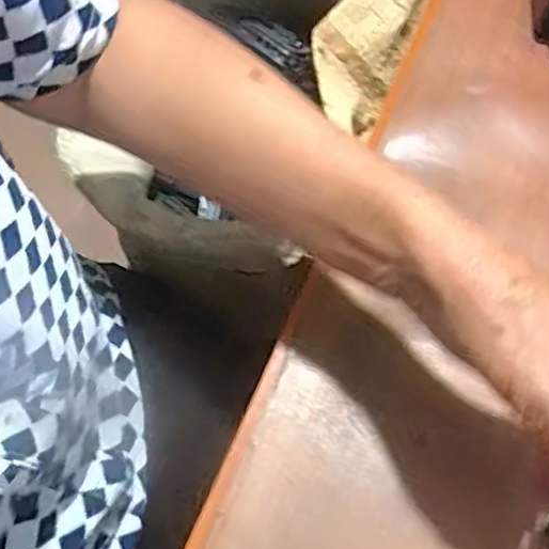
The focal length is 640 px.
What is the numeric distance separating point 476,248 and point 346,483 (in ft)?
0.517

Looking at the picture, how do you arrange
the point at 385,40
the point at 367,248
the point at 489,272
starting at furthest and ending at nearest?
1. the point at 385,40
2. the point at 367,248
3. the point at 489,272

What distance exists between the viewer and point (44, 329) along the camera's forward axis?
32.2cm

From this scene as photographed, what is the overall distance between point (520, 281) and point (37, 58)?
0.230m

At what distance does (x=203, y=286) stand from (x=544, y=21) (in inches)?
14.51

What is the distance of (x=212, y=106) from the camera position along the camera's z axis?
0.295m

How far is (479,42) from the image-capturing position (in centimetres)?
46.2

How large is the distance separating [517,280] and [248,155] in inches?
5.17

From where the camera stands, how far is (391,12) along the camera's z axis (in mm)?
475

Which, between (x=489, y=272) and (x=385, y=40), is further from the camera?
(x=385, y=40)

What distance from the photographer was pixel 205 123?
0.300 meters

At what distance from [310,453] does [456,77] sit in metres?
0.274

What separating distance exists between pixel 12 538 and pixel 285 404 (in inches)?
5.62

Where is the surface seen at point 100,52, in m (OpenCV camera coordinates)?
(-0.081, -0.105, 0.307)

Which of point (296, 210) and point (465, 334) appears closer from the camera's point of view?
point (465, 334)

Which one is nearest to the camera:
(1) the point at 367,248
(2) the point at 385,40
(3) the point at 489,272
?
(3) the point at 489,272

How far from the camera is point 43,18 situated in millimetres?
279

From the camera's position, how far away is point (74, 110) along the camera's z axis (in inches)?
13.58

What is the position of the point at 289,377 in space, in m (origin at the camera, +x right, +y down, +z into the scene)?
(0.011, 0.054, 0.368)

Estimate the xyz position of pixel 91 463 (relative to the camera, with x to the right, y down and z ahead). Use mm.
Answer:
(-96, 99, 397)

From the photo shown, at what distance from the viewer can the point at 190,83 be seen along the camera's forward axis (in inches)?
11.73

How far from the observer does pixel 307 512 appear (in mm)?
343
